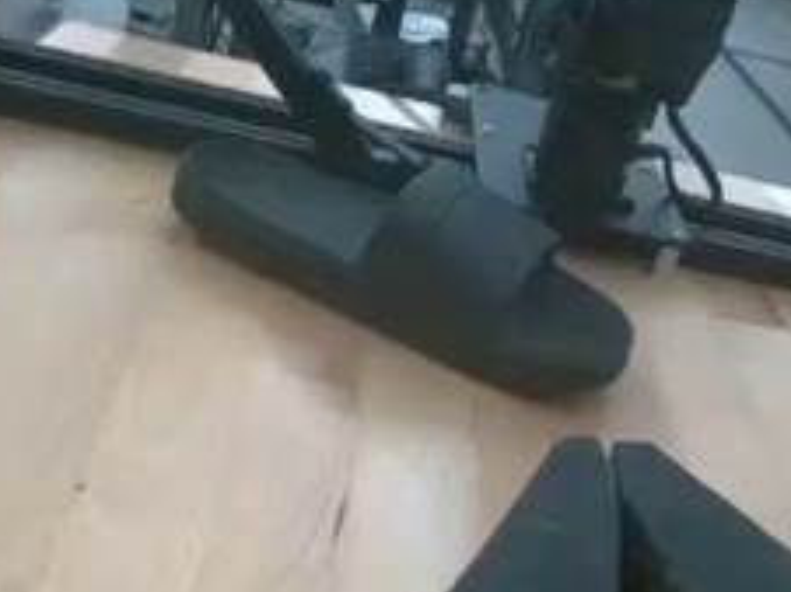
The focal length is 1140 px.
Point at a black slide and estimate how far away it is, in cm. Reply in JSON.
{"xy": [425, 260], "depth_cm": 49.7}
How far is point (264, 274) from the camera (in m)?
0.541
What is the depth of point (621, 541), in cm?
8.7
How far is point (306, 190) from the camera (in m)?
0.573
